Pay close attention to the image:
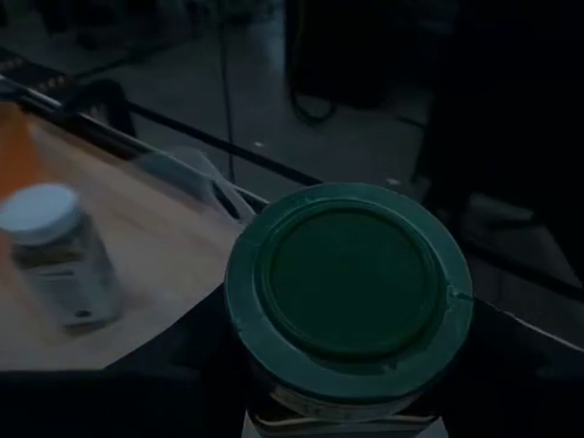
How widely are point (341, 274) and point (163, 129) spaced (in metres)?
2.252

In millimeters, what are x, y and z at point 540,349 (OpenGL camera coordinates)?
(41, -21, -63)

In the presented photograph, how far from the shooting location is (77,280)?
0.267m

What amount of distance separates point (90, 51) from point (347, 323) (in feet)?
11.274

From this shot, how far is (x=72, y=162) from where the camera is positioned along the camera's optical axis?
0.478 metres

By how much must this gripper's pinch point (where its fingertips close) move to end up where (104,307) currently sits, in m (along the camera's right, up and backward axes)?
(-0.153, -0.046, -0.187)

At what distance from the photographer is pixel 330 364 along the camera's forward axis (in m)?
0.060

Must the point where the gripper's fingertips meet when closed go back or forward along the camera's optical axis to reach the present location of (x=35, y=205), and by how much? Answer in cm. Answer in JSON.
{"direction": "forward", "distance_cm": 13.9}

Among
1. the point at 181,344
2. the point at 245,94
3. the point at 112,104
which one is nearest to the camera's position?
the point at 181,344

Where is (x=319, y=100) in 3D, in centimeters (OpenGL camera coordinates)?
(17.0, 72.7, -243.0)

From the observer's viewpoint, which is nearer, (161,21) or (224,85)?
(224,85)

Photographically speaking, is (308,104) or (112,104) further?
(308,104)

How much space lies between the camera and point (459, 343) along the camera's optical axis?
0.203 ft

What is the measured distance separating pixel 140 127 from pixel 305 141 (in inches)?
35.55

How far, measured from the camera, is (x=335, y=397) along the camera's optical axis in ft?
0.190

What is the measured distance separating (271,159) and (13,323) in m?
1.689

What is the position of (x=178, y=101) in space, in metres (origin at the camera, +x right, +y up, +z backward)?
(-0.680, 0.704, -2.395)

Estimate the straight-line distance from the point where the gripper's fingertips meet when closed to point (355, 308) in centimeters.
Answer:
4.6

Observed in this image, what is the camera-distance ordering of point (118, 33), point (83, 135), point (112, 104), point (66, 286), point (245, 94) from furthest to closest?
1. point (118, 33)
2. point (245, 94)
3. point (112, 104)
4. point (83, 135)
5. point (66, 286)

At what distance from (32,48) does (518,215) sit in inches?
133.67

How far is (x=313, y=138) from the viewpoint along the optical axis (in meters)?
2.122

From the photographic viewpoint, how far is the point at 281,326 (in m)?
0.062

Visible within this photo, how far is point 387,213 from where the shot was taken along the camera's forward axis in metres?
0.074

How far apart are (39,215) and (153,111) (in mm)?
2242

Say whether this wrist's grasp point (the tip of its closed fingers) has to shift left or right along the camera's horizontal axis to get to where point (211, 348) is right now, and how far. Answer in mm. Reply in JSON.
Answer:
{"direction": "left", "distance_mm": 27}

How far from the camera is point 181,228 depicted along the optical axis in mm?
396

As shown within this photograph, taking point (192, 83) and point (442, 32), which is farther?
point (192, 83)
